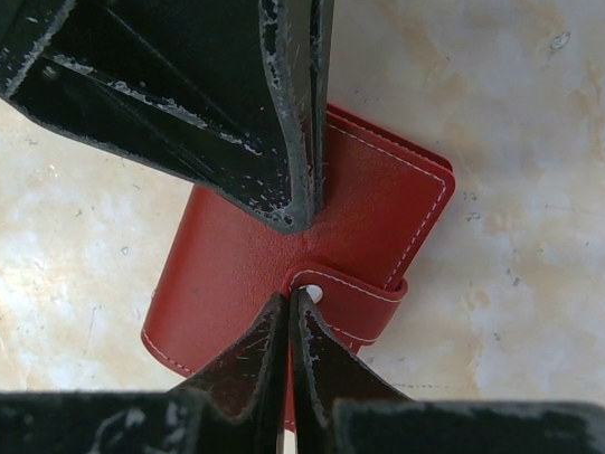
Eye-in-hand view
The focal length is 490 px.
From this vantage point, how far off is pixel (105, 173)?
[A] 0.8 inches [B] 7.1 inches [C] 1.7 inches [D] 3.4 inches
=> B
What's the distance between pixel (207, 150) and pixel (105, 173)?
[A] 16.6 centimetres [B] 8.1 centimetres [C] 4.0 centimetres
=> B
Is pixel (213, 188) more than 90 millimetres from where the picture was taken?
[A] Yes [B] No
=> A
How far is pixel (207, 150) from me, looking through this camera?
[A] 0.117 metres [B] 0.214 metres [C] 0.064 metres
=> A
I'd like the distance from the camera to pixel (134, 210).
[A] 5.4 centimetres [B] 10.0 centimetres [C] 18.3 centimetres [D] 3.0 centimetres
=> C
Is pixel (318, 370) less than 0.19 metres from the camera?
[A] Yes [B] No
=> A
